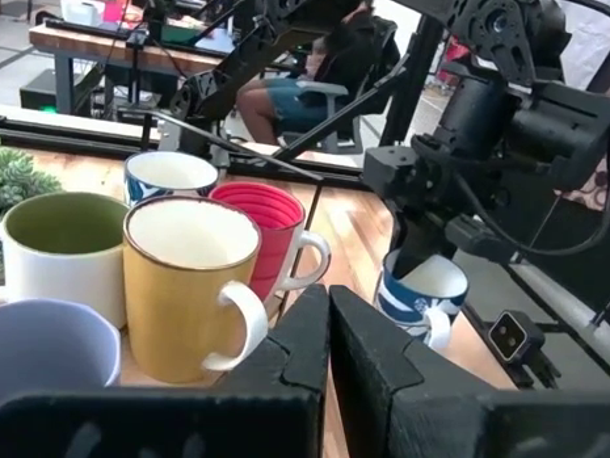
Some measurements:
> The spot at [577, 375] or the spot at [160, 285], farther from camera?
The spot at [577, 375].
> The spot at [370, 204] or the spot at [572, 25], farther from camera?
The spot at [572, 25].
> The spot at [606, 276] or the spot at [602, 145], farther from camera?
The spot at [606, 276].
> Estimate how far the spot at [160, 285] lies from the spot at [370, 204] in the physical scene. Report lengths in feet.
About 1.9 ft.
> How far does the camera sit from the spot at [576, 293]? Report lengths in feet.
About 7.4 ft.
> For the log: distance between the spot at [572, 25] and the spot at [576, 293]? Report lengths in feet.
About 4.5 ft.
